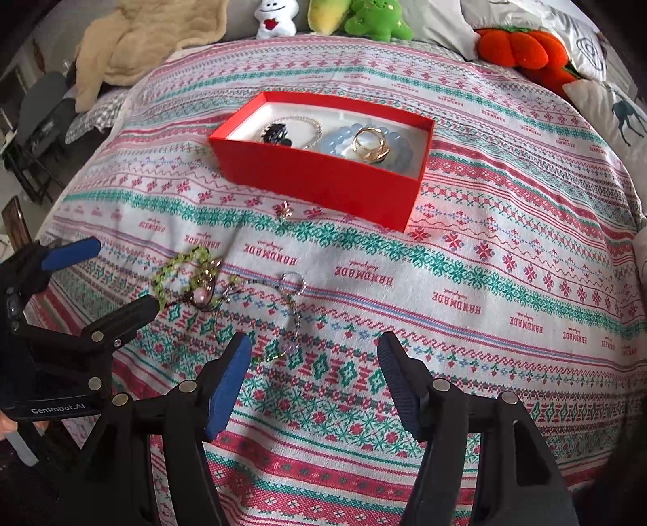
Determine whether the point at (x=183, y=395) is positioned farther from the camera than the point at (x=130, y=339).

No.

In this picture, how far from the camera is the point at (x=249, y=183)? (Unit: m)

The camera is 0.255 metres from the point at (x=249, y=183).

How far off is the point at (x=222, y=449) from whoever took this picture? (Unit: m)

It's roughly 0.139 metres from the lens.

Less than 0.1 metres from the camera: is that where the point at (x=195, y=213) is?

No.

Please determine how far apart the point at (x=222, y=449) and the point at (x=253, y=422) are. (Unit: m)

Just about 0.034 metres.

